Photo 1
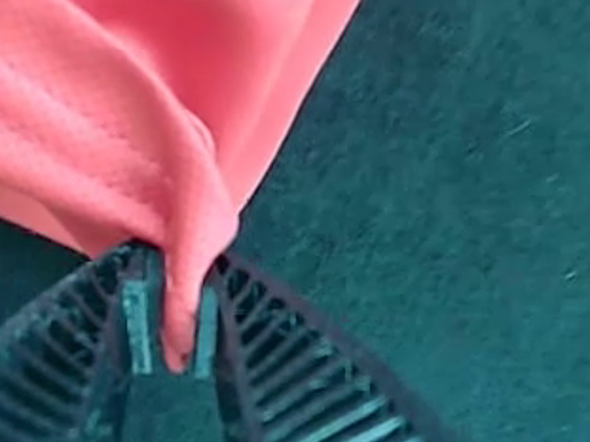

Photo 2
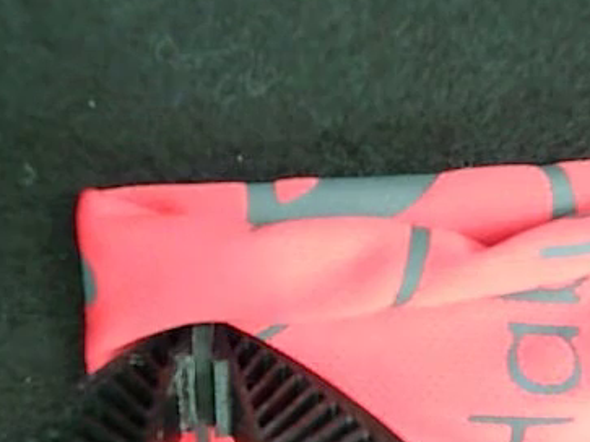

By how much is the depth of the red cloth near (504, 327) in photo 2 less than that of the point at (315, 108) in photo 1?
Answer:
2.4 cm
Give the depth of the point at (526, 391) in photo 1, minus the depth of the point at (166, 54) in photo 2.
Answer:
8.3 cm
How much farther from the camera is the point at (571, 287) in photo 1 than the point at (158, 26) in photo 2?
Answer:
7.9 cm
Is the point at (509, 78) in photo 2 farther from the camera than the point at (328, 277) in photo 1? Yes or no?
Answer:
no
